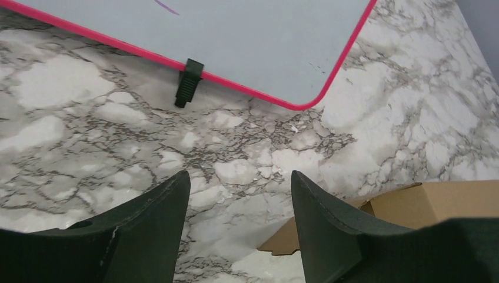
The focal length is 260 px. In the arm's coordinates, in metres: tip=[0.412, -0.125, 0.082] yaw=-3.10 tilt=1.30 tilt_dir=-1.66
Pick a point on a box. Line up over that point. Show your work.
Box: pixel (423, 200)
Where the gripper would land: (205, 197)
Offset right in the image: about 0.134 m
Offset up in the image: about -0.008 m
Image right, in the arm's axes = (cos(yaw), sin(yaw)) = (cos(-3.10), sin(-3.10)) = (-0.999, -0.042)
Image up, in the arm's axes = (-sin(yaw), cos(yaw)) = (0.042, -0.999)
Move = offset right * image right + offset up * image up = 0.134 * (-0.999, -0.042) + (-0.008) * (0.042, -0.999) = (-0.134, 0.002) m
New position = tip + move = (0.412, -0.125) + (-0.134, 0.002) = (0.278, -0.123) m
Distance to move = sqrt((-0.134)^2 + 0.002^2) = 0.134 m
Lined up already (within 0.02 m)? 0.134 >= 0.02, so no
